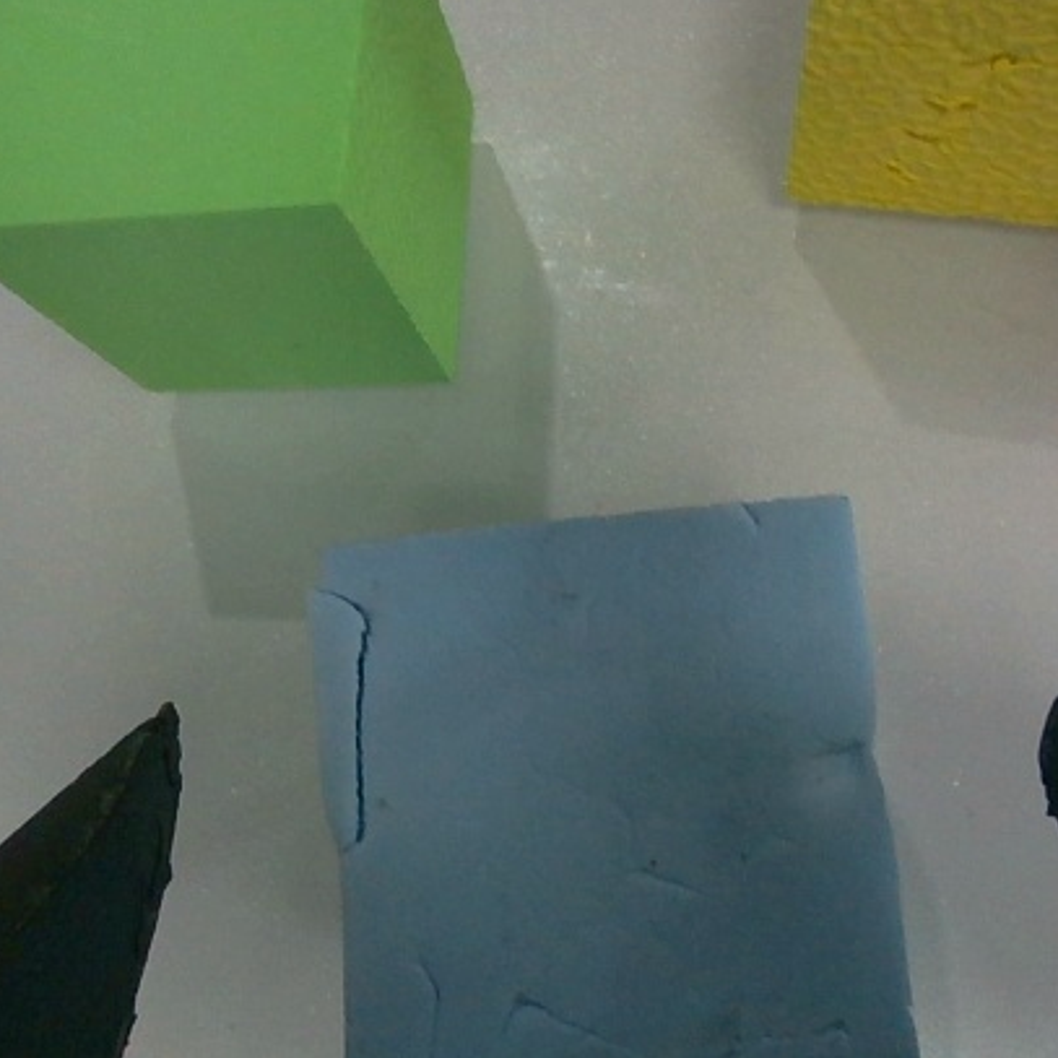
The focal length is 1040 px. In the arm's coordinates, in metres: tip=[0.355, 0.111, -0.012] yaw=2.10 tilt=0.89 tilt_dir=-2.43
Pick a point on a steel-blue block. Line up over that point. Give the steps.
Steel-blue block: at (612, 801)
Spot straight below the gripper: (573, 740)
Offset right in the image: about 0.004 m
Offset up in the image: about -0.006 m
Image right, in the arm's axes = (cos(yaw), sin(yaw)) = (cos(2.10), sin(2.10)) = (-0.505, 0.863)
Image up, in the arm's axes = (-sin(yaw), cos(yaw)) = (-0.863, -0.505)
Move = offset right * image right + offset up * image up = 0.004 * (-0.505, 0.863) + (-0.006) * (-0.863, -0.505) = (0.003, 0.006) m
New position = tip + move = (0.355, 0.111) + (0.003, 0.006) = (0.358, 0.117) m
Length of the move = sqrt(0.003^2 + 0.006^2) = 0.007 m
Already lined up (within 0.02 m)? 0.007 < 0.02, so yes
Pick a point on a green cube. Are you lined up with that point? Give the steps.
Green cube: at (209, 123)
Spot straight below the gripper: (573, 740)
Offset right in the image: about -0.048 m
Offset up in the image: about 0.082 m
Image right, in the arm's axes = (cos(yaw), sin(yaw)) = (cos(2.10), sin(2.10)) = (-0.505, 0.863)
Image up, in the arm's axes = (-sin(yaw), cos(yaw)) = (-0.863, -0.505)
Move = offset right * image right + offset up * image up = -0.048 * (-0.505, 0.863) + 0.082 * (-0.863, -0.505) = (-0.047, -0.083) m
New position = tip + move = (0.355, 0.111) + (-0.047, -0.083) = (0.308, 0.028) m
Length of the move = sqrt((-0.047)^2 + (-0.083)^2) = 0.095 m
Lined up (within 0.02 m)? 0.095 >= 0.02, so no
